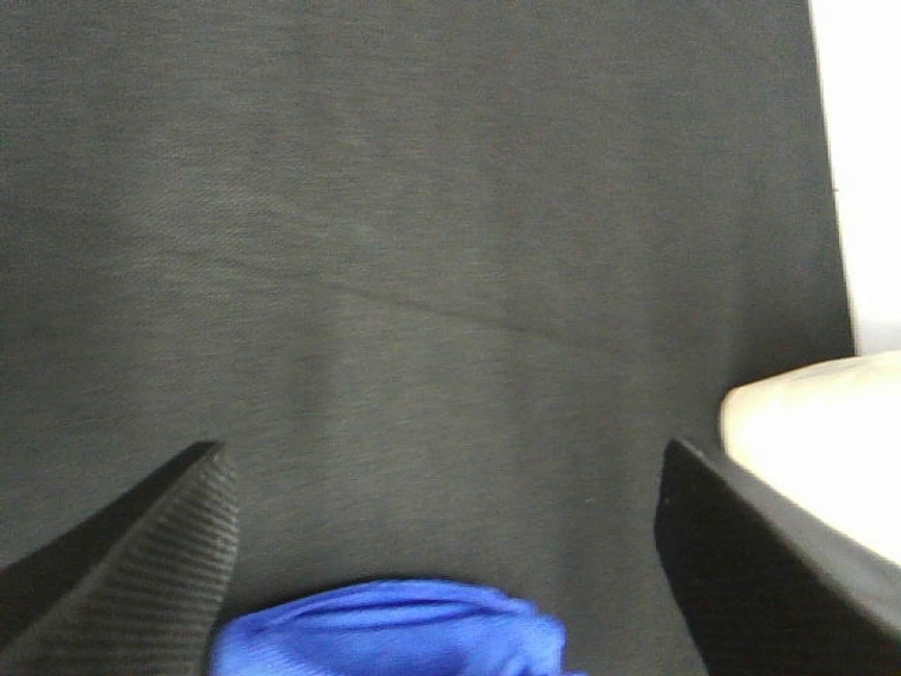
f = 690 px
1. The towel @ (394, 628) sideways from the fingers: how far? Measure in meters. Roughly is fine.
0.02 m to the left.
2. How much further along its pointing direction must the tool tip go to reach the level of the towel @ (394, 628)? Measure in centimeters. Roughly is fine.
13 cm.
